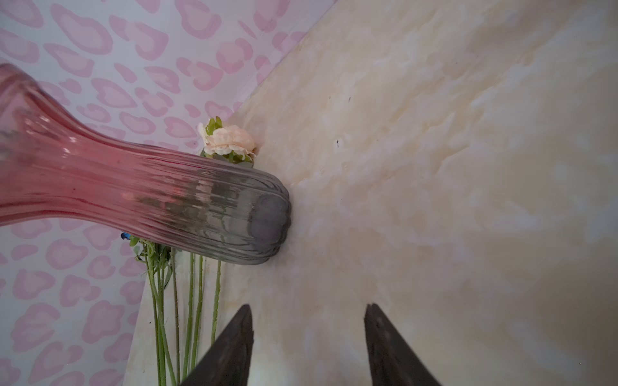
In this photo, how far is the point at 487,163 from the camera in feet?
0.45

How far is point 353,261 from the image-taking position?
18.1 centimetres

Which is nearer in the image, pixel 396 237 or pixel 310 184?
pixel 396 237

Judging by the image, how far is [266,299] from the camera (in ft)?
0.79

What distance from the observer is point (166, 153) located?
0.588ft

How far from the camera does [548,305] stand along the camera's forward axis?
0.343ft

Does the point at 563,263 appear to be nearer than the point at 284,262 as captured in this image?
Yes

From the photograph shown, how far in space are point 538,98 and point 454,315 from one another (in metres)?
0.13

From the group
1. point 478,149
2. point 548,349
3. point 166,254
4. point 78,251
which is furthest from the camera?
point 78,251

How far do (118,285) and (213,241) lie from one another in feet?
2.07

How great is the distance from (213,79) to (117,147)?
33.9cm

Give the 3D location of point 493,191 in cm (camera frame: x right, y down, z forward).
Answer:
(11.2, -0.1, 13.0)

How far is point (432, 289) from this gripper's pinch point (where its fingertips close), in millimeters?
93

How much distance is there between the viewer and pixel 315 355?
182mm

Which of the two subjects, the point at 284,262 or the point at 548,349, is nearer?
the point at 548,349

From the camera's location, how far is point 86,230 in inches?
23.24

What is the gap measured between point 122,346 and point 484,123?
2.808ft

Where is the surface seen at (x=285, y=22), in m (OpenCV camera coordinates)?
(-0.037, -0.264, 0.357)

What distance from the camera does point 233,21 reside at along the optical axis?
13.79 inches

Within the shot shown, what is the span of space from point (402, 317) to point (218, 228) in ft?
0.52

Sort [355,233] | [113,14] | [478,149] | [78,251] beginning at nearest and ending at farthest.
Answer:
[478,149], [355,233], [113,14], [78,251]

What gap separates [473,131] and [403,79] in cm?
7.9

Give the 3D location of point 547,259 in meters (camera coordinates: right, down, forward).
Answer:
(0.121, 0.031, 0.108)

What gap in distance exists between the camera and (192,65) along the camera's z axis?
1.344 feet

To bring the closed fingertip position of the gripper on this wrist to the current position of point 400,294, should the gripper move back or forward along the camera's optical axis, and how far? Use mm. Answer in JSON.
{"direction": "forward", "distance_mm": 56}

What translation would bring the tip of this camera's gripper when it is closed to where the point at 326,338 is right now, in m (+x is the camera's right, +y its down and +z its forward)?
(0.017, 0.062, 0.085)

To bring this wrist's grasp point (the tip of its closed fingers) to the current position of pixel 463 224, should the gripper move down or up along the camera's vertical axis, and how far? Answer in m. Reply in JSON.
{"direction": "up", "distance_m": 0.032}
